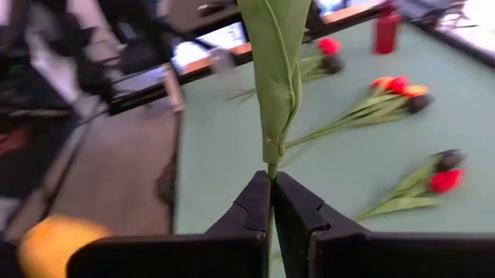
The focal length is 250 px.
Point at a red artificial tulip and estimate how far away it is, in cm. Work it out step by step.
Position in the image: (445, 180)
Edge pixels: (445, 171), (449, 190)
Span in the image = √((449 - 445)² + (190 - 171)²) = 19 px
Physical span ≈ 3.1 cm
Distance from the camera = focal length · physical span / span in the image = 250 · 3.1 / 19 = 40.8 cm
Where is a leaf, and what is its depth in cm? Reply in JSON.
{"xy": [401, 204], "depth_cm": 39.1}
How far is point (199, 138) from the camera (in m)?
0.65
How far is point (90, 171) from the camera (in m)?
2.15
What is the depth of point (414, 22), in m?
0.72
